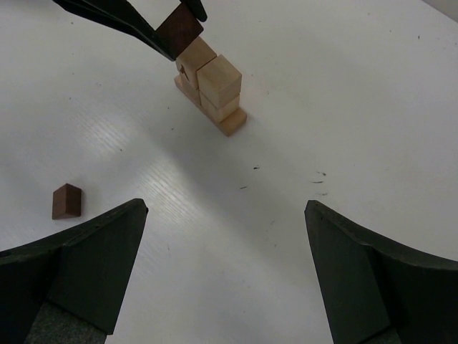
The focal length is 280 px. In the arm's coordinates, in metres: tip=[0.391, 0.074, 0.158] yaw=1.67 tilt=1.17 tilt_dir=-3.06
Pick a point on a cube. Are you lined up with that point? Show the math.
Cube: pixel (197, 54)
Spot straight below the gripper: (224, 230)
Gap right in the image ≈ -0.027 m
Gap up in the image ≈ 0.149 m
Image right, in the arm's axes = (cos(yaw), sin(yaw)) = (cos(1.67), sin(1.67)) = (-0.099, 0.995)
Image up, in the arm's axes = (-sin(yaw), cos(yaw)) = (-0.995, -0.099)
Move = gap right × image right + gap up × image up = -0.027 × (-0.099, 0.995) + 0.149 × (-0.995, -0.099) = (-0.146, -0.042) m
Target = tip + move = (0.391, 0.074) + (-0.146, -0.042) = (0.245, 0.032) m
Distance to move = √((-0.146)² + (-0.042)²) = 0.152 m
Lined up (within 0.02 m)? 0.152 ≥ 0.02, so no
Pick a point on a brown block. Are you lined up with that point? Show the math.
Brown block: pixel (67, 196)
Spot straight below the gripper: (224, 230)
Gap right in the image ≈ -0.153 m
Gap up in the image ≈ 0.027 m
Image right, in the arm's axes = (cos(yaw), sin(yaw)) = (cos(1.67), sin(1.67)) = (-0.099, 0.995)
Image up, in the arm's axes = (-sin(yaw), cos(yaw)) = (-0.995, -0.099)
Move = gap right × image right + gap up × image up = -0.153 × (-0.099, 0.995) + 0.027 × (-0.995, -0.099) = (-0.012, -0.155) m
Target = tip + move = (0.391, 0.074) + (-0.012, -0.155) = (0.379, -0.081) m
Distance to move = √((-0.012)² + (-0.155)²) = 0.155 m
Lined up (within 0.02 m)? 0.155 ≥ 0.02, so no
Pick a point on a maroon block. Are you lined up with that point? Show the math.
Maroon block: pixel (180, 29)
Spot straight below the gripper: (224, 230)
Gap right in the image ≈ -0.034 m
Gap up in the image ≈ 0.127 m
Image right, in the arm's axes = (cos(yaw), sin(yaw)) = (cos(1.67), sin(1.67)) = (-0.099, 0.995)
Image up, in the arm's axes = (-sin(yaw), cos(yaw)) = (-0.995, -0.099)
Move = gap right × image right + gap up × image up = -0.034 × (-0.099, 0.995) + 0.127 × (-0.995, -0.099) = (-0.123, -0.046) m
Target = tip + move = (0.391, 0.074) + (-0.123, -0.046) = (0.268, 0.028) m
Distance to move = √((-0.123)² + (-0.046)²) = 0.131 m
Lined up (within 0.02 m)? 0.131 ≥ 0.02, so no
